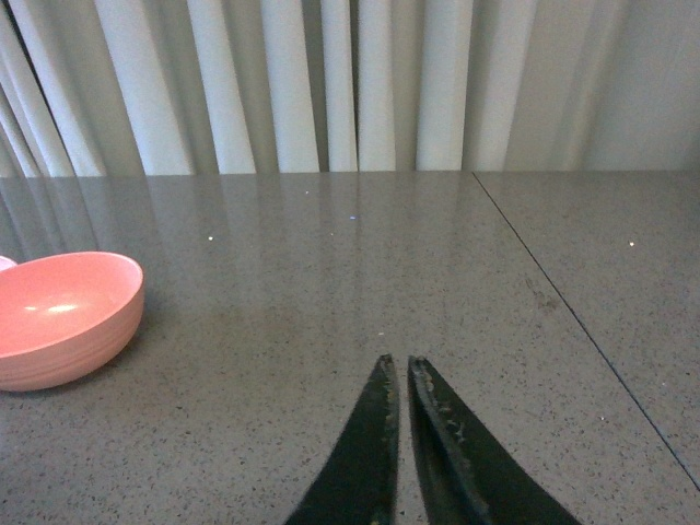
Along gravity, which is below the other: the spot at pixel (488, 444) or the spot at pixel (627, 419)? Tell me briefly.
It's the spot at pixel (627, 419).
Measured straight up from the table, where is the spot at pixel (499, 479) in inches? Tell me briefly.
Its height is 6.8 inches.
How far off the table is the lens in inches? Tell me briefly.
It's 9.0 inches up.
